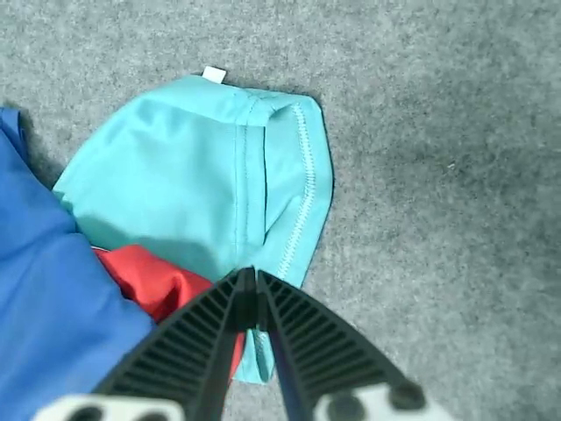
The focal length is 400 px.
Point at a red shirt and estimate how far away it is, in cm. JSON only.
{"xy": [154, 280], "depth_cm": 19.0}
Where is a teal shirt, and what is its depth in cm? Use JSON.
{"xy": [202, 175], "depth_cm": 21.5}
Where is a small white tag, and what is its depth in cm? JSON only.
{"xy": [214, 73], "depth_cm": 21.7}
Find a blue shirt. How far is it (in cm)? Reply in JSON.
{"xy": [45, 306], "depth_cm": 19.3}
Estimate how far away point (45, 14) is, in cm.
23.9
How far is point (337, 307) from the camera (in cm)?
22.3
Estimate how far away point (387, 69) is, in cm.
20.8
